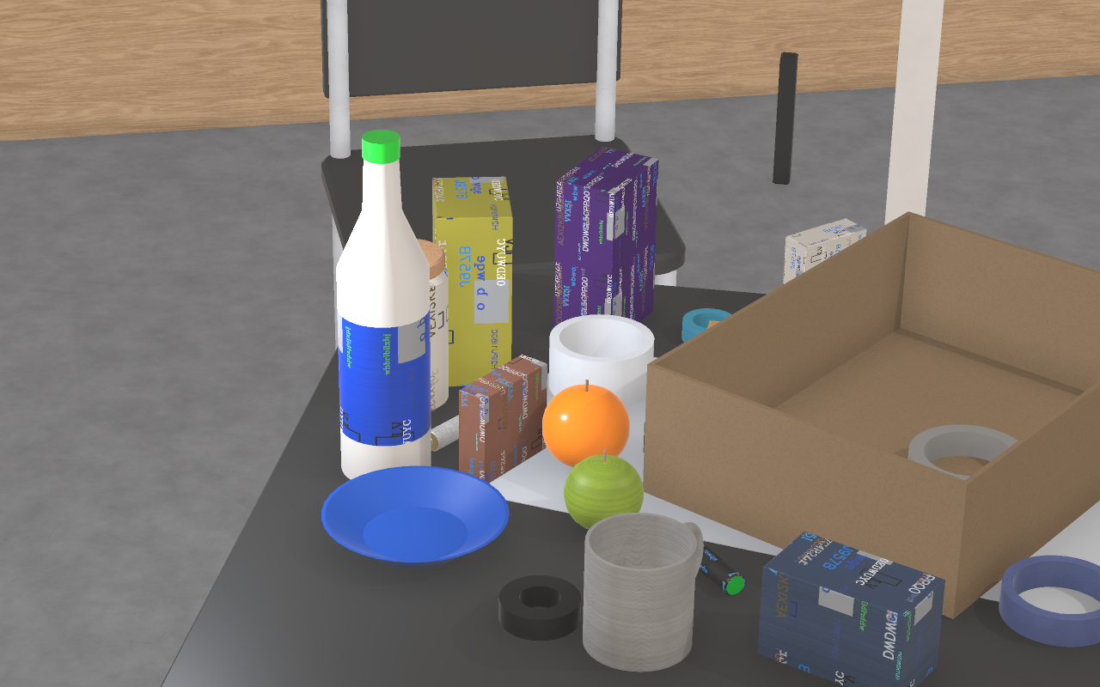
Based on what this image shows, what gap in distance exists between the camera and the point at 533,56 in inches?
142.94

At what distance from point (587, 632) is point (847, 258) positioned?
1.735 ft

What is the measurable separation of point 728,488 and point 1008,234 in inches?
100.30

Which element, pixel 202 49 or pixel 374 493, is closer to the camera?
pixel 374 493

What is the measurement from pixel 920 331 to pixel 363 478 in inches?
23.25

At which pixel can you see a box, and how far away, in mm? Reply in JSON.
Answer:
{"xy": [849, 615], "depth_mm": 1888}

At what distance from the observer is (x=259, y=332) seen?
4.161 meters

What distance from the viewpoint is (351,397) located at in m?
2.137

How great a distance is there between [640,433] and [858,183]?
8.369 ft

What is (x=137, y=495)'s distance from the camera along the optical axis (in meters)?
3.699

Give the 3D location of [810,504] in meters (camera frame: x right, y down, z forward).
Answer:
(0.206, 0.127, 2.050)

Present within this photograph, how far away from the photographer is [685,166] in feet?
15.714

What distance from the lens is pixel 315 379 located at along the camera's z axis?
13.197ft

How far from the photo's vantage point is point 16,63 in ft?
15.696

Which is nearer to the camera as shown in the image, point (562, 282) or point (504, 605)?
point (504, 605)

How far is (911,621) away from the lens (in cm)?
186.9

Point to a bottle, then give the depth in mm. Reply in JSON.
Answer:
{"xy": [383, 325], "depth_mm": 2096}

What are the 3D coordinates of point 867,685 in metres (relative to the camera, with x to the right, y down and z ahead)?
(0.233, 0.251, 1.903)
